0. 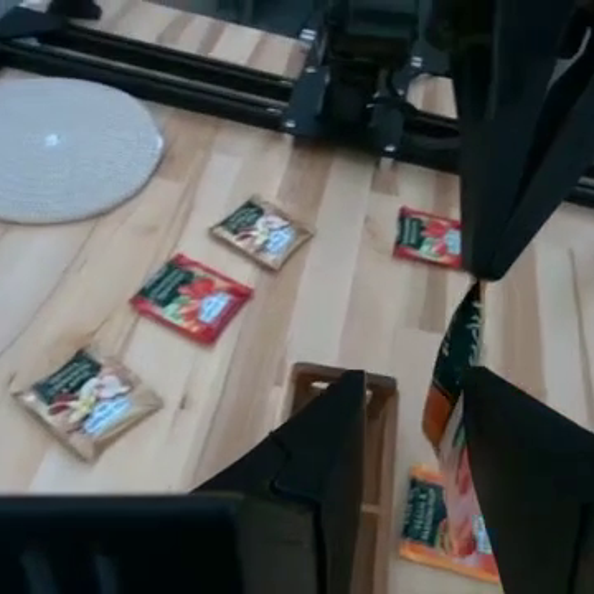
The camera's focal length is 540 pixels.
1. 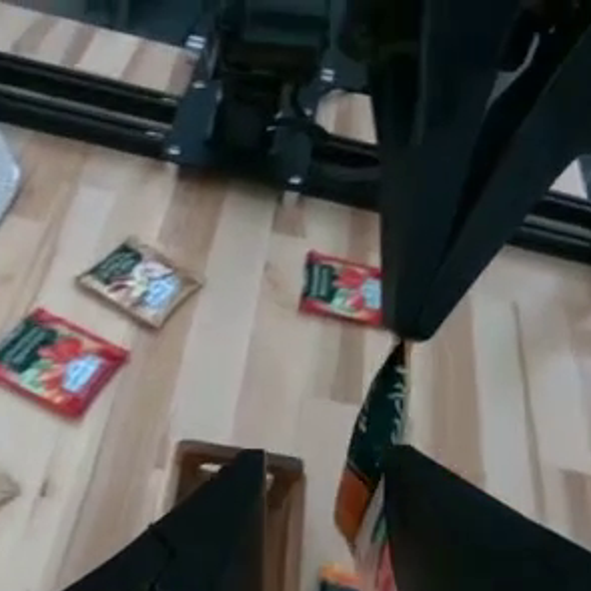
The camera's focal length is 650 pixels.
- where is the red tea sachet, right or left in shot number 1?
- Left.
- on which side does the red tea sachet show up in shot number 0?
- Left.
